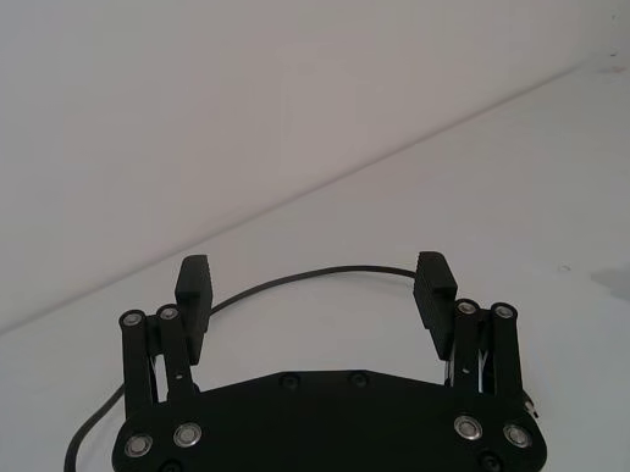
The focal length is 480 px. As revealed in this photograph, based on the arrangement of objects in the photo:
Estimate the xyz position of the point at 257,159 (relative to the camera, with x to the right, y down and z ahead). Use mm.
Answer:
(-58, -76, 473)

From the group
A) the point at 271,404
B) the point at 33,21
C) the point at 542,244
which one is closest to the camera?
the point at 271,404

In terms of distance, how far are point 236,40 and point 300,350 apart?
0.271m

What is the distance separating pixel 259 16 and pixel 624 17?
23.56 inches

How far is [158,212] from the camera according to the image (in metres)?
0.435

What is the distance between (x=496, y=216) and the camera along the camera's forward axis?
424 millimetres

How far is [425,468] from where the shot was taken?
93 millimetres

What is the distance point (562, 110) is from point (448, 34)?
167 millimetres

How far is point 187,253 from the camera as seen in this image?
0.463m

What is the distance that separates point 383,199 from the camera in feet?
1.602

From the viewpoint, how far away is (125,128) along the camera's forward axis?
1.279 feet

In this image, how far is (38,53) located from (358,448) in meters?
0.361

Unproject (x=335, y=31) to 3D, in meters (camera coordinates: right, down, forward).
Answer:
(0.020, -0.204, 0.472)

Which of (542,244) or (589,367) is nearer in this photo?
(589,367)

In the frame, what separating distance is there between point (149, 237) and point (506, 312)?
362 millimetres

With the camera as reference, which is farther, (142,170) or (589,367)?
(142,170)

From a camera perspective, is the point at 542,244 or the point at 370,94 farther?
the point at 370,94

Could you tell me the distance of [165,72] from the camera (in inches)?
15.38

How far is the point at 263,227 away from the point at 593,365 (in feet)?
0.998

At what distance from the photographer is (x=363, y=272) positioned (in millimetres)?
395

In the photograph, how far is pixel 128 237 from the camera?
428 millimetres

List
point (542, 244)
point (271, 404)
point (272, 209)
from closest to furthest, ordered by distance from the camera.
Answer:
point (271, 404)
point (542, 244)
point (272, 209)

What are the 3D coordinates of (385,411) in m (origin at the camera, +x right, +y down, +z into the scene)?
(0.015, 0.038, 0.105)
